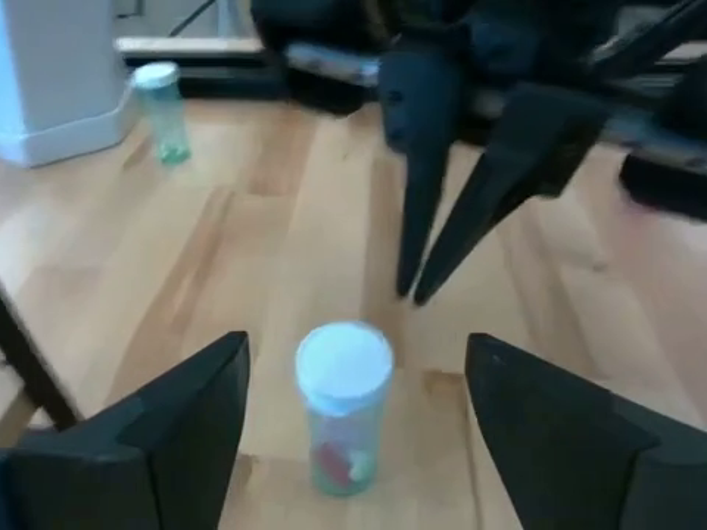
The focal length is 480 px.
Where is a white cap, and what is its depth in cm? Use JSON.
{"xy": [343, 355], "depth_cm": 13.1}
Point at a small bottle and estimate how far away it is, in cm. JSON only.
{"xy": [156, 75], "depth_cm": 30.5}
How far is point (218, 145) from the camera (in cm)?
35.7
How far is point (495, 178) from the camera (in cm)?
15.5
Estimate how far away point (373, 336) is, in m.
0.136
